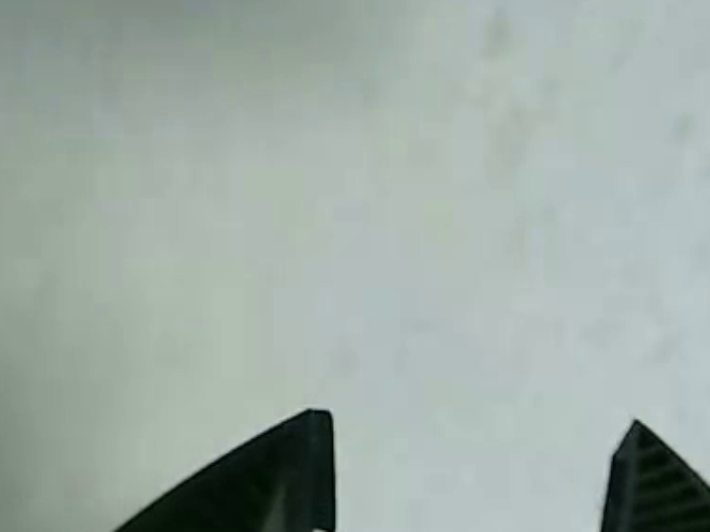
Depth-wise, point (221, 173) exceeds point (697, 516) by 10.5 centimetres.
